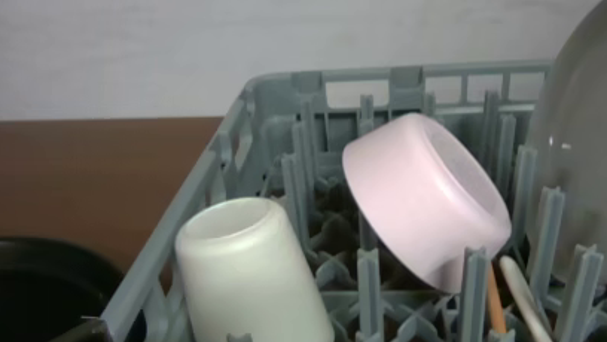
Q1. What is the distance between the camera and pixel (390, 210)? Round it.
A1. around 26cm

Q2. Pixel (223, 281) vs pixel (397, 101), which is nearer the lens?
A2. pixel (223, 281)

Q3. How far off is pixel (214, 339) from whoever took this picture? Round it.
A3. around 23cm

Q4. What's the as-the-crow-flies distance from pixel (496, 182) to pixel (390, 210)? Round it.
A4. around 16cm

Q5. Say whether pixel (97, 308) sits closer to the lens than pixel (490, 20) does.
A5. yes

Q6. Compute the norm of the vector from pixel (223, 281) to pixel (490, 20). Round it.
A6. around 46cm

